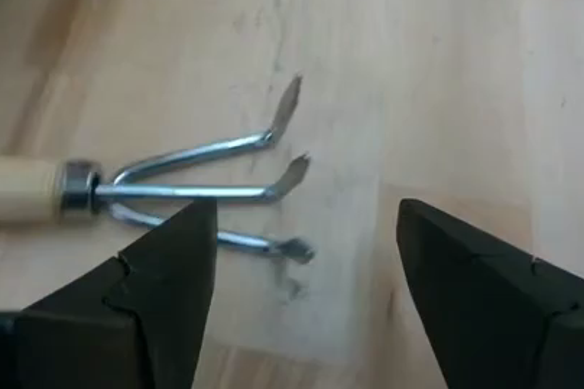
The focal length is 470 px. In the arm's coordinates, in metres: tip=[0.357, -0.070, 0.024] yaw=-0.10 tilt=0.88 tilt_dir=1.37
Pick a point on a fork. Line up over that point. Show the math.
Fork: pixel (90, 182)
Spot straight below the gripper: (301, 233)
Gap right in the picture ~ -0.053 m
Gap up in the picture ~ 0.010 m
Picture right, in the arm's axes = (cos(yaw), sin(yaw)) = (cos(-0.10), sin(-0.10)) = (0.995, -0.100)
Picture up, in the arm's axes = (-sin(yaw), cos(yaw)) = (0.100, 0.995)
Move = gap right * picture right + gap up * picture up = -0.053 * (0.995, -0.100) + 0.010 * (0.100, 0.995) = (-0.052, 0.015) m
Target = tip + move = (0.357, -0.070) + (-0.052, 0.015) = (0.305, -0.055) m
Distance to move = sqrt((-0.052)**2 + 0.015**2) = 0.054 m
Lined up before the move (within 0.02 m)? 0.054 >= 0.02, so no
